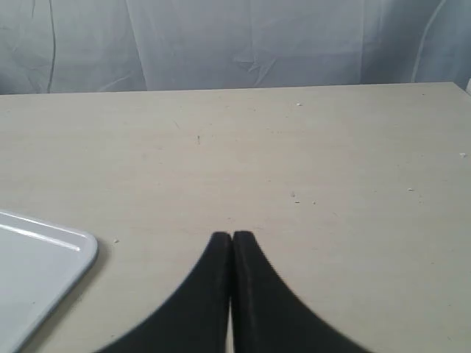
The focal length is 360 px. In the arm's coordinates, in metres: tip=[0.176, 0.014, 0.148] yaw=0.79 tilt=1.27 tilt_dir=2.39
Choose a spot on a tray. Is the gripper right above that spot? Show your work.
Tray: at (44, 257)
Going straight down, the gripper lands: below the picture
Gap right in the picture ≈ -0.192 m
Gap up in the picture ≈ 0.144 m
Picture right, in the arm's axes = (cos(yaw), sin(yaw)) = (cos(0.79), sin(0.79)) = (0.704, 0.710)
Picture up, in the arm's axes = (-sin(yaw), cos(yaw)) = (-0.710, 0.704)
Move = gap right * picture right + gap up * picture up = -0.192 * (0.704, 0.710) + 0.144 * (-0.710, 0.704) = (-0.237, -0.035) m
Target = tip + move = (0.176, 0.014) + (-0.237, -0.035) = (-0.061, -0.021) m
Distance to move = sqrt((-0.237)^2 + (-0.035)^2) = 0.240 m
Lined up (within 0.02 m)? 0.240 >= 0.02, so no
